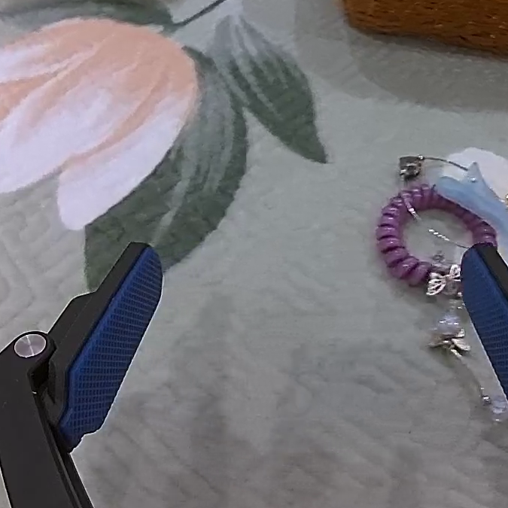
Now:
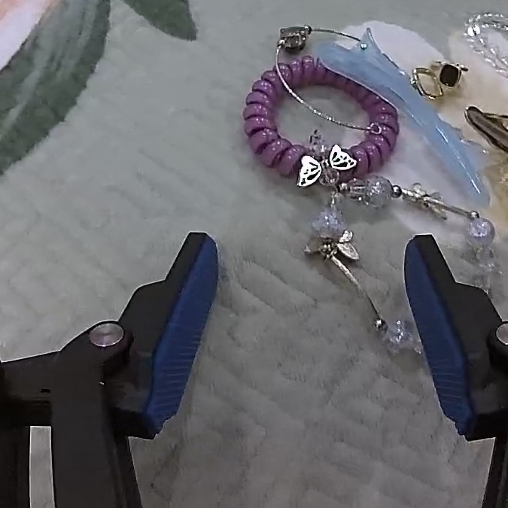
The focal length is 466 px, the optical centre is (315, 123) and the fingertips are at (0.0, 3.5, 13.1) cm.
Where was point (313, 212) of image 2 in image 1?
[436, 315]
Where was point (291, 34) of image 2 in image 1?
[410, 165]
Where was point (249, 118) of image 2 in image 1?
[383, 238]
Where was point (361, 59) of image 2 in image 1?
[470, 189]
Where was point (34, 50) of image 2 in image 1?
[179, 161]
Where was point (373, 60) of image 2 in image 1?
[479, 191]
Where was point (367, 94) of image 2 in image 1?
[473, 217]
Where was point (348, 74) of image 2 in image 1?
[458, 201]
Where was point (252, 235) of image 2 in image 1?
[387, 332]
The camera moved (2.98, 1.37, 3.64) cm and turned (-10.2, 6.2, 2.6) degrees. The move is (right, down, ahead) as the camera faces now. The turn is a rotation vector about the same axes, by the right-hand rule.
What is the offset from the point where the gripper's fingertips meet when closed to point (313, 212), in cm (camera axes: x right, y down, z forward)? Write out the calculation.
In image 1: (436, 315)
Lens distortion: too large to triangulate
Depth by eye ≈ 14.1 cm
Right of the camera = (x - centre x) × depth / focal length = (313 - 315) × 14.1 / 466 = -0.1 cm
Down from the camera = (y - centre y) × depth / focal length = (212 - 123) × 14.1 / 466 = 2.7 cm
Offset = (right, down, depth) - fingertips = (-0.1, 2.7, 14.1) - (0.0, 3.5, 13.1) = (-0.1, -0.8, 1.0) cm
Would the fingertips close on that exact spot? maybe
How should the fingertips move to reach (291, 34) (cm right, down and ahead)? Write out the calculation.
In image 1: (410, 165)
Lens distortion: small
Corrected for the turn = (410, 165) rotated by (10.2, -6.2, -2.6) degrees = (358, 79)
Disparity in x = 358 - 291 = 67 px
Pixels from centre = 358 - 315 = 43 px
Depth = (focal length × move right - pixels from centre × move ahead) / disparity = (466 × 2.98 - 43 × 3.64) / 67 = (1388.68 - 156.52) / 67 = 1232.16 / 67 = 18.4 cm
Right of the camera = (x - centre x) × depth / focal length = (291 - 315) × 18.4 / 466 = -0.9 cm
Down from the camera = (y - centre y) × depth / focal length = (34 - 123) × 18.4 / 466 = -3.5 cm
Offset = (right, down, depth) - fingertips = (-0.9, -3.5, 18.4) - (0.0, 3.5, 13.1) = (-0.9, -7.0, 5.3) cm
Would the fingertips close on that exact spot? no
